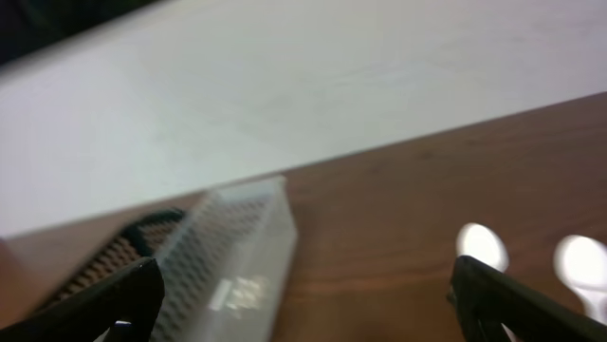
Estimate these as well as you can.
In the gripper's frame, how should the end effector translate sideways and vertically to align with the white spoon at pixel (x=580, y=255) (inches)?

Shift 9.6 inches to the right and 4.3 inches down.

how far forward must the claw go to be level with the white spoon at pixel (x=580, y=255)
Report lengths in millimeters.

Close to 143 millimeters.

